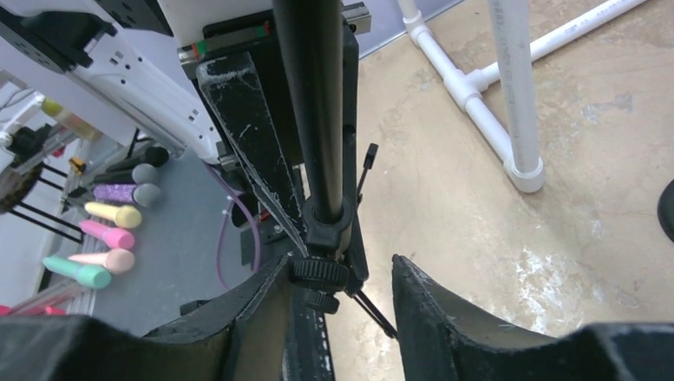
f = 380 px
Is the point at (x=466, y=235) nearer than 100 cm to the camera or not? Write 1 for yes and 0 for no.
1

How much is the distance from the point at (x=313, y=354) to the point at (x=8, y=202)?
Approximately 194.0 cm

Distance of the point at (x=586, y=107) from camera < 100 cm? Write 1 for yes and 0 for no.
1

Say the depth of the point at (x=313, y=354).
Approximately 48.6 cm

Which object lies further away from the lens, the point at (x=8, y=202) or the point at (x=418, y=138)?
The point at (x=8, y=202)

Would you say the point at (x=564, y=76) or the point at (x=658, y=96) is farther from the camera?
The point at (x=564, y=76)

